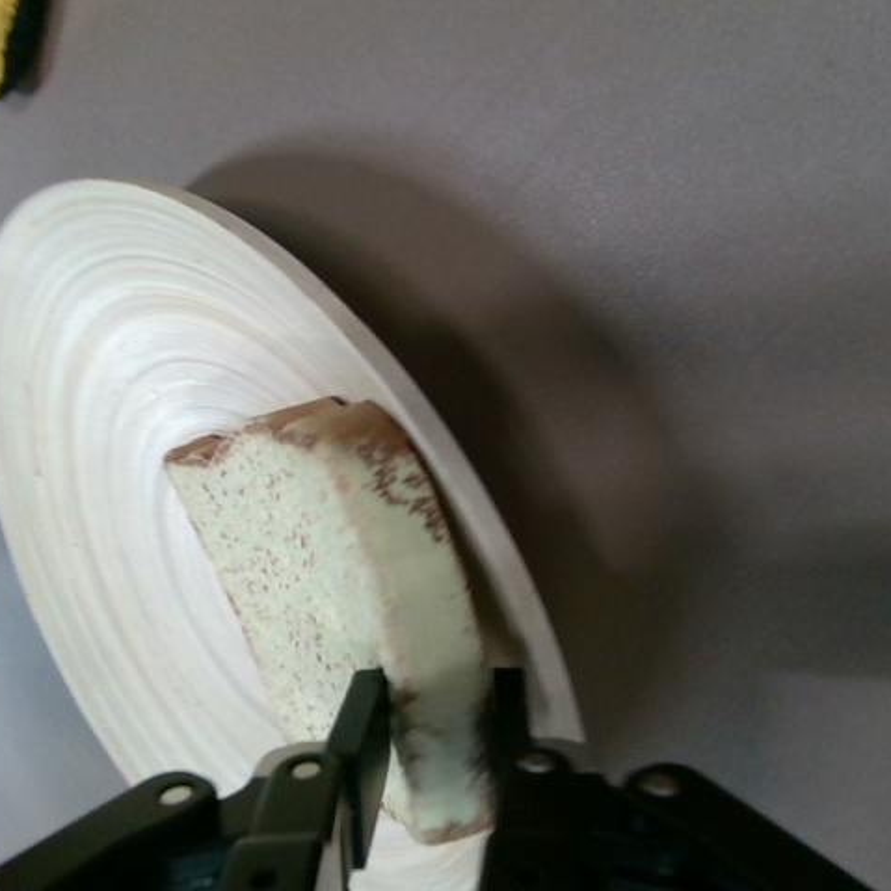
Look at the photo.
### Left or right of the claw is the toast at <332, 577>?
left

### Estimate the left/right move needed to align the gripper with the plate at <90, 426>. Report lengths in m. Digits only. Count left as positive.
0.141

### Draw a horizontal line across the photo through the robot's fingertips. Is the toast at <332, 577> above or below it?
above

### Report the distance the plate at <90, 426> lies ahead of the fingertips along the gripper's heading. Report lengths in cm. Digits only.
12.3

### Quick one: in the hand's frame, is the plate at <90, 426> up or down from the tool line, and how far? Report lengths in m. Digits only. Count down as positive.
-0.054

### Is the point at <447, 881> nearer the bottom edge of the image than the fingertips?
yes

